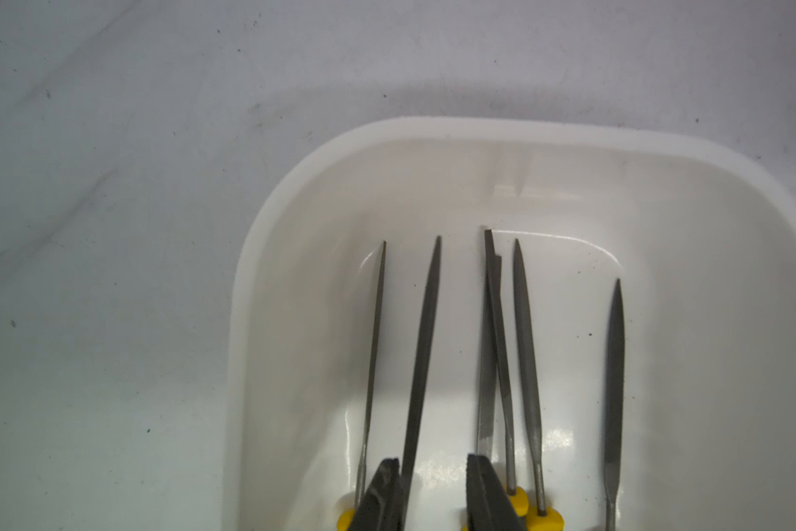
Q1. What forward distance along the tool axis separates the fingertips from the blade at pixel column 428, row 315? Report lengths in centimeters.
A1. 6.5 centimeters

